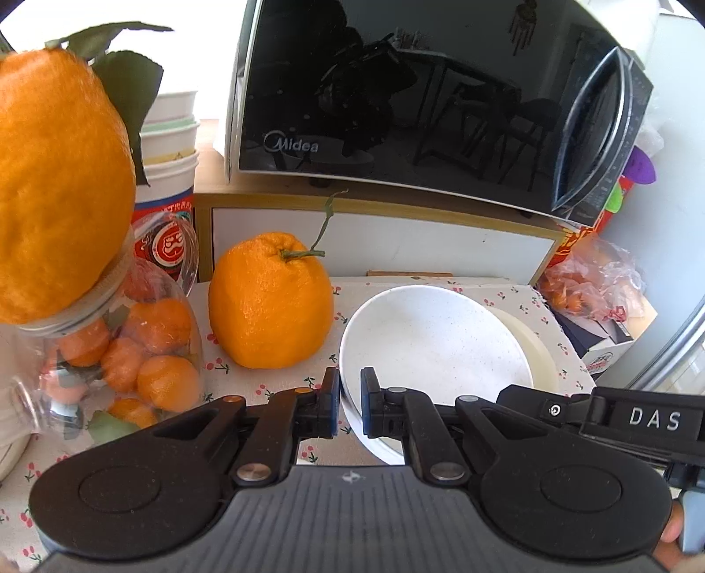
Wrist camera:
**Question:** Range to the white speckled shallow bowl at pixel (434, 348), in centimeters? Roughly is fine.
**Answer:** Close to 19 cm.

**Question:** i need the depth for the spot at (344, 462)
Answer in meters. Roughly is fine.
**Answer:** I'd estimate 0.20 m.

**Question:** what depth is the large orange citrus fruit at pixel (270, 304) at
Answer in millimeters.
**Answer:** Estimated at 190 mm.

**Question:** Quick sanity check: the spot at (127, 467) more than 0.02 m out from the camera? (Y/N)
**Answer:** Y.

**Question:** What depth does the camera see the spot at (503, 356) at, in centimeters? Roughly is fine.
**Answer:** Somewhere near 18 cm.

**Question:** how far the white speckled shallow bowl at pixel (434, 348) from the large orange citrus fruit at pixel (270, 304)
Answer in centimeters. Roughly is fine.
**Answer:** 10 cm

